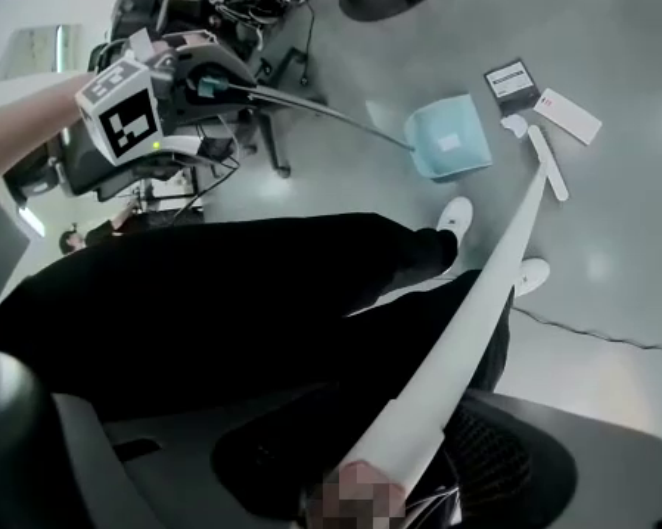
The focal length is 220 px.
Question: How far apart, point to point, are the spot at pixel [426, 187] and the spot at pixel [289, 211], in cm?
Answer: 87.7 cm

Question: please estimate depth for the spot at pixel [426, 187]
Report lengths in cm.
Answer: 77.7 cm

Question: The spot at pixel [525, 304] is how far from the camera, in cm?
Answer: 60.1 cm

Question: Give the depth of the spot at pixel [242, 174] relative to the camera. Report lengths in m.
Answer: 1.735 m

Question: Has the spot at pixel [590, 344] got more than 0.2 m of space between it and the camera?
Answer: Yes

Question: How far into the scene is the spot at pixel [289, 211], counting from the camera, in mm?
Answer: 1398 mm

